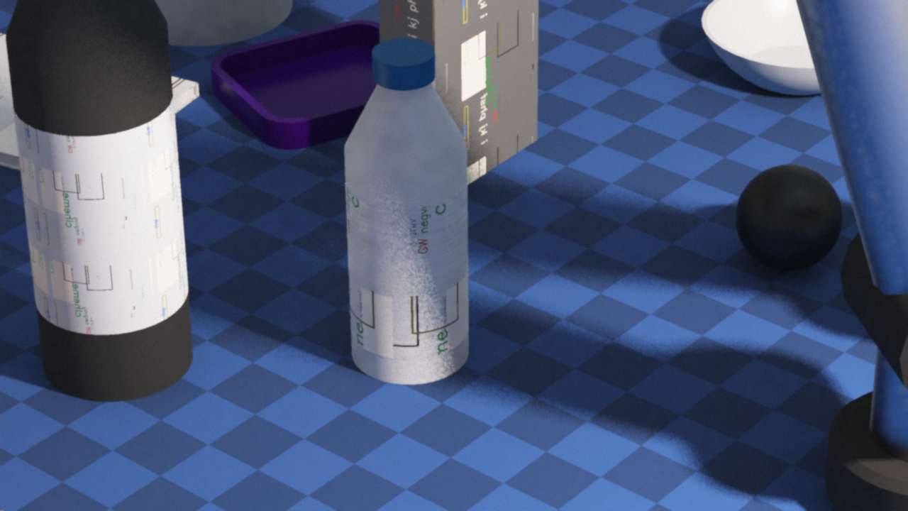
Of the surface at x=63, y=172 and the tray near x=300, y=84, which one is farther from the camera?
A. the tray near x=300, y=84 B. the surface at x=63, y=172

A

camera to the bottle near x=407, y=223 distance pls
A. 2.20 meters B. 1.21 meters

B

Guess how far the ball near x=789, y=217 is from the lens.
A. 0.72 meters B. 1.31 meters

B

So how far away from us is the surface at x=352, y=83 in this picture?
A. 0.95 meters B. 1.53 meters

B

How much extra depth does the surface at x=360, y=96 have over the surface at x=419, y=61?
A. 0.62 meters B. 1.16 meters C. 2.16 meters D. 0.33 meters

D

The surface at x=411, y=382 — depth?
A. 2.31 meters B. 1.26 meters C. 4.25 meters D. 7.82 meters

B

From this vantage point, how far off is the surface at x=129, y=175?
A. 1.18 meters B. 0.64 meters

A

